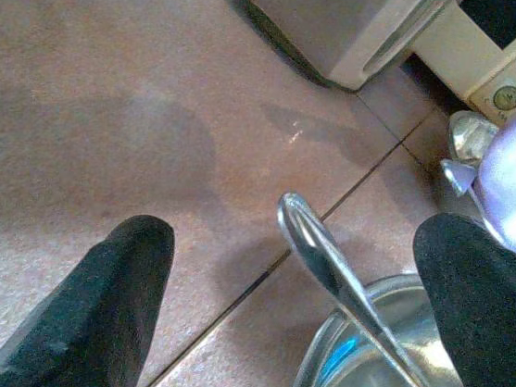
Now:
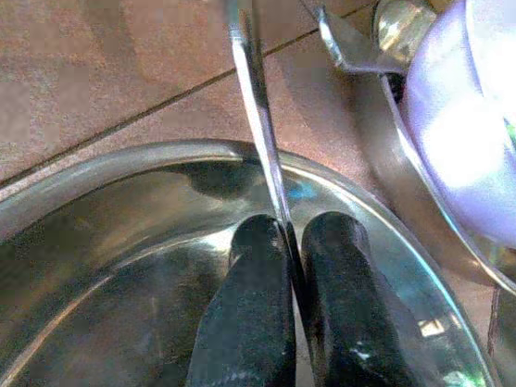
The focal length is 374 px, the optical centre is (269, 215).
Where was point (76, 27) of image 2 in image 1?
[263, 171]
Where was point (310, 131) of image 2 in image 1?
[411, 225]
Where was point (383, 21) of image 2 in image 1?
[454, 135]
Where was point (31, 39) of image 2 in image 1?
[243, 184]
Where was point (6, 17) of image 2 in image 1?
[230, 172]
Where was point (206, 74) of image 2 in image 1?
[338, 192]
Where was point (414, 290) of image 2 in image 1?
out of view
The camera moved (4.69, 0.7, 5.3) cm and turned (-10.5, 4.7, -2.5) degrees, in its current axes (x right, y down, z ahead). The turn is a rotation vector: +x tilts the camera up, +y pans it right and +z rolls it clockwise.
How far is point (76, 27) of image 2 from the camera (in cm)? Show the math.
In image 1: (263, 171)
Lens distortion: small
Without the rotation = (263, 171) rotated by (10.5, -4.7, 2.5) degrees = (235, 98)
Disparity in x = 235 − 76 = 159 px
Pixels from centre = 235 − 269 = -34 px
Depth = (focal length × move right − pixels from centre × move ahead) / disparity = (374 × 4.69 − (-34) × 5.3) / 159 = (1754.06 − (-180.2)) / 159 = 1934.26 / 159 = 12.2 cm
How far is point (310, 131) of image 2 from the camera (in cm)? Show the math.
In image 1: (411, 225)
Lens distortion: small
Without the rotation = (411, 225) rotated by (10.5, -4.7, 2.5) degrees = (379, 162)
Disparity in x = 379 − 310 = 69 px
Pixels from centre = 379 − 269 = 110 px
Depth = (focal length × move right − pixels from centre × move ahead) / disparity = (374 × 4.69 − 110 × 5.3) / 69 = (1754.06 − 583) / 69 = 1171.06 / 69 = 17.0 cm
